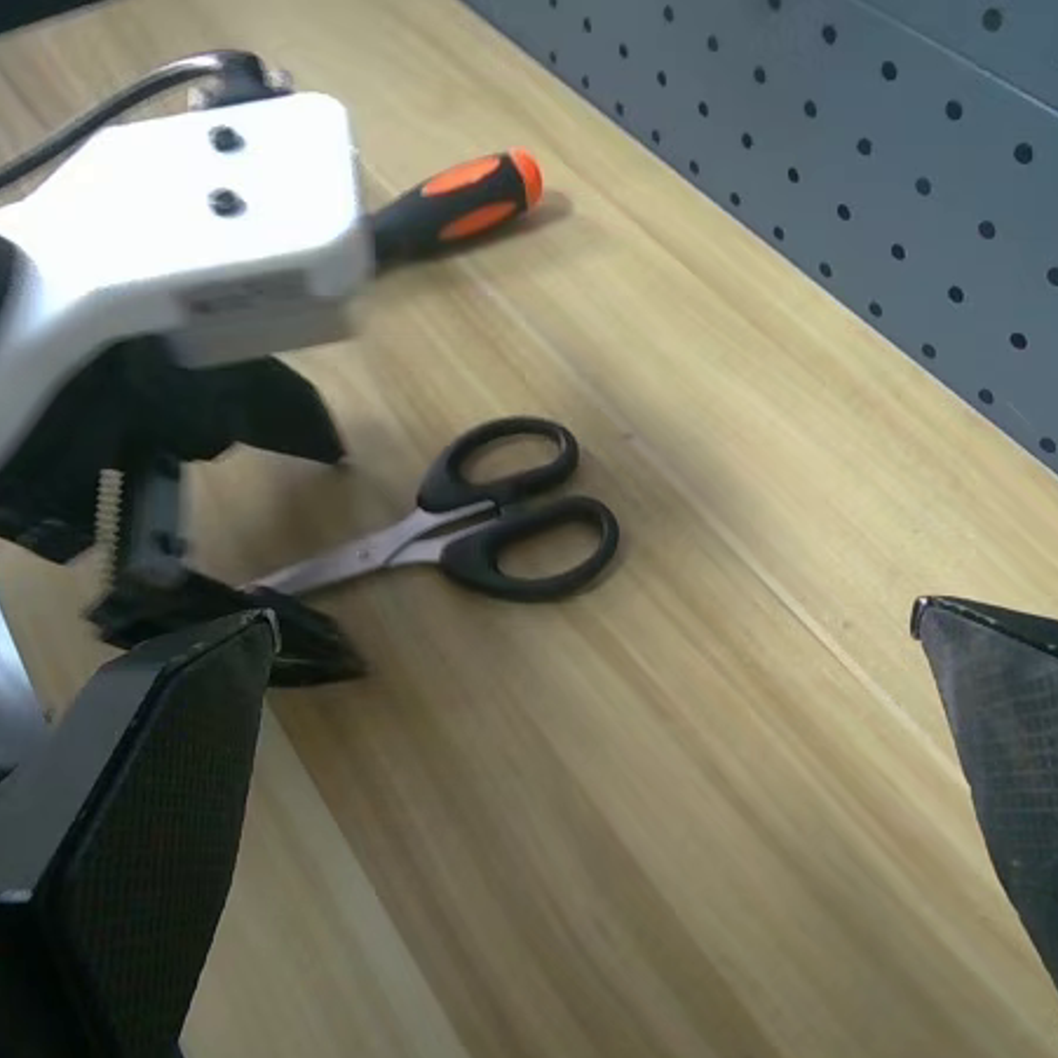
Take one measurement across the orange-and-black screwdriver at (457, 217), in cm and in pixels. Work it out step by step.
Actual size ≈ 2.5 cm
Opposite edges: (441, 174), (466, 242)
Apparent size = √((466 - 441)² + (242 - 174)²) = 72 px
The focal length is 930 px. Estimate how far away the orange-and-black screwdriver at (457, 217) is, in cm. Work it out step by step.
Distance = focal length · actual size / apparent size = 930 · 2.5 / 72 = 32.3 cm
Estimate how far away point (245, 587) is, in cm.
27.7
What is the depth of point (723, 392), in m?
0.314
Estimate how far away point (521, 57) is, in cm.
42.4
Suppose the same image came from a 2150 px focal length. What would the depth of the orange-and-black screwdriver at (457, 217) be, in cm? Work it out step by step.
Distance = focal length · actual size / apparent size = 2150 · 2.5 / 72 = 74.7 cm
